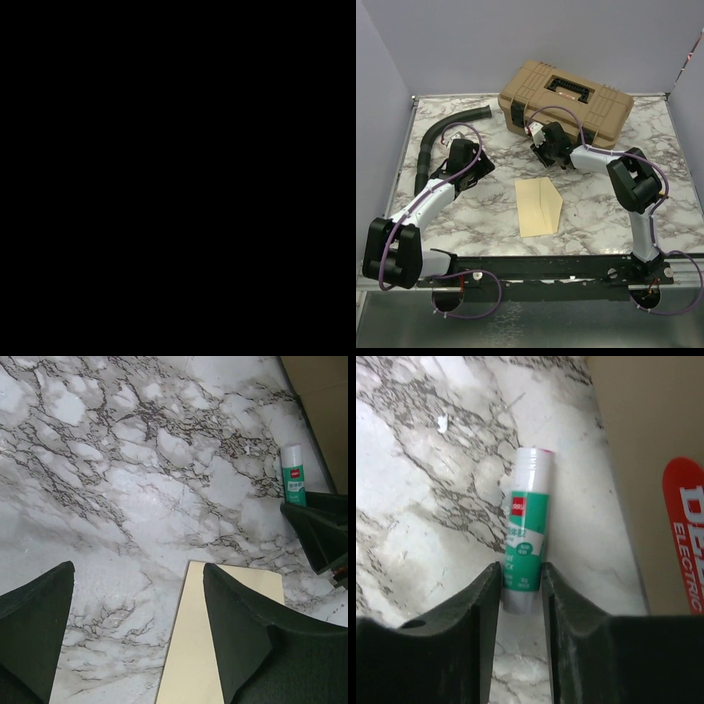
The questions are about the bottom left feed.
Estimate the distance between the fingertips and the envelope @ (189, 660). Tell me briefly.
The envelope @ (189, 660) sits 188 mm from the gripper's fingertips.
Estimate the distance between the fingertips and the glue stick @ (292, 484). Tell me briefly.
The glue stick @ (292, 484) sits 230 mm from the gripper's fingertips.
